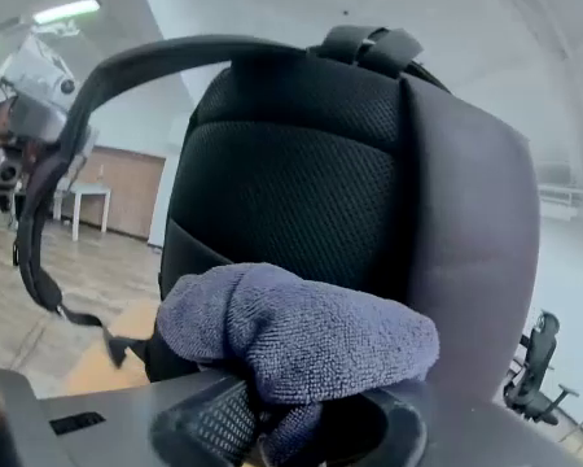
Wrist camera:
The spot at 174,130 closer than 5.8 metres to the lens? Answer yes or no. Yes
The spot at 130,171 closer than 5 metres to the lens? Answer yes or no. Yes
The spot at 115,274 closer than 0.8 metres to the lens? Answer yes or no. No
